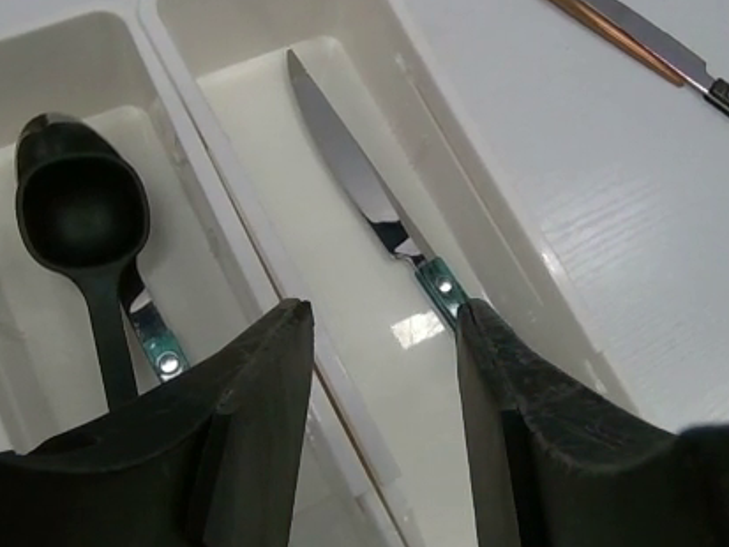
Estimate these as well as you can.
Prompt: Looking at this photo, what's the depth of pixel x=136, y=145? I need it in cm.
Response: 30.2 cm.

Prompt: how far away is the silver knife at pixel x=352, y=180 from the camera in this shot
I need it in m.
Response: 0.307 m.

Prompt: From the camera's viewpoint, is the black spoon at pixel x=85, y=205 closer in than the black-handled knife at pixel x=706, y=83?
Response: Yes.

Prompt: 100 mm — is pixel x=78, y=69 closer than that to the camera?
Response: No.

